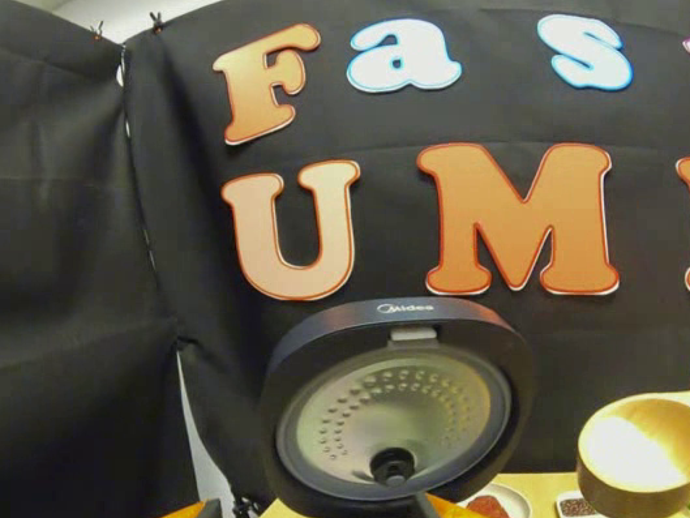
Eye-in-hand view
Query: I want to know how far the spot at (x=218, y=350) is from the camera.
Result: 99.3 centimetres or so.
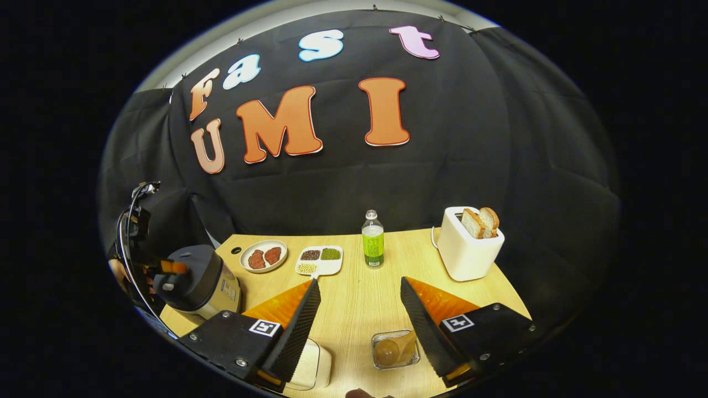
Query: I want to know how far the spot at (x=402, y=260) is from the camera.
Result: 53.6 centimetres or so.
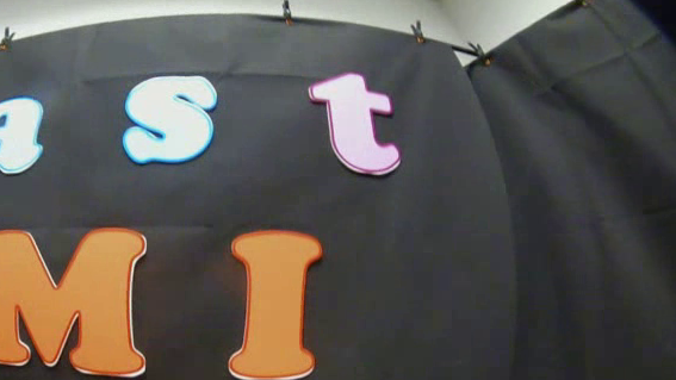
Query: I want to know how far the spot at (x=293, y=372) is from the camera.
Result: 62.0 centimetres or so.
